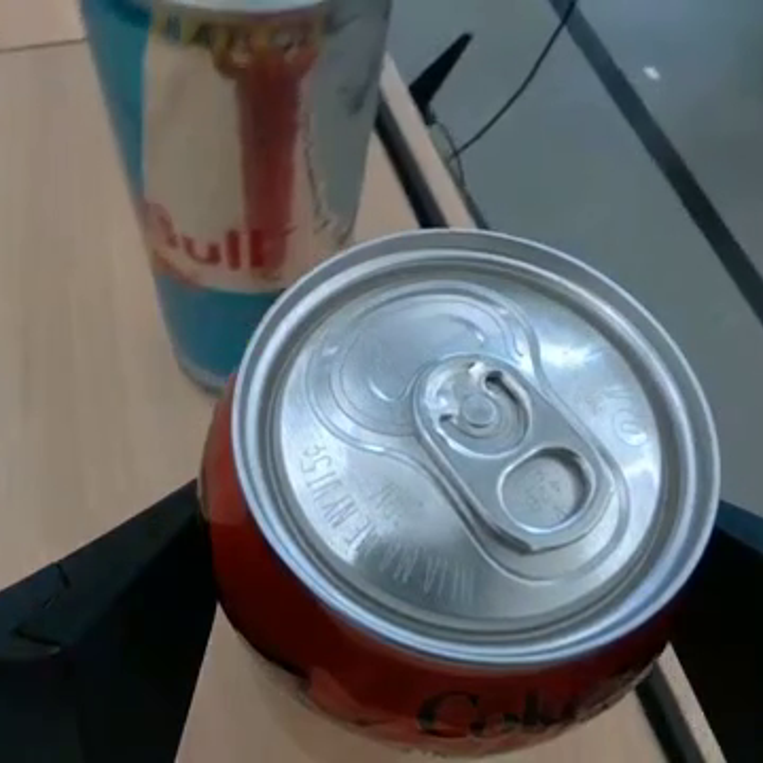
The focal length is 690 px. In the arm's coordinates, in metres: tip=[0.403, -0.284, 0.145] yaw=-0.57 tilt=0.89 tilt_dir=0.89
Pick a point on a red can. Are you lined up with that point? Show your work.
Red can: at (469, 488)
Where the gripper would land if lowered vertically: (442, 502)
Offset right in the picture ≈ -0.006 m, after correcting for the viewing angle (in raw pixels, the point is right of the landing spot)
Offset up in the picture ≈ -0.013 m, after correcting for the viewing angle (in raw pixels, the point is above the landing spot)
Picture right, in the arm's axes = (cos(yaw), sin(yaw)) = (cos(-0.57), sin(-0.57)) = (0.842, -0.540)
Picture up, in the arm's axes = (-sin(yaw), cos(yaw)) = (0.540, 0.842)
Move = offset right · picture right + offset up · picture up = -0.006 · (0.842, -0.540) + (-0.013) · (0.540, 0.842) = (-0.012, -0.008) m
New position = tip + move = (0.403, -0.284) + (-0.012, -0.008) = (0.391, -0.292) m
Length of the move = √((-0.012)² + (-0.008)²) = 0.014 m
Lined up (within 0.02 m)? 0.014 < 0.02, so yes
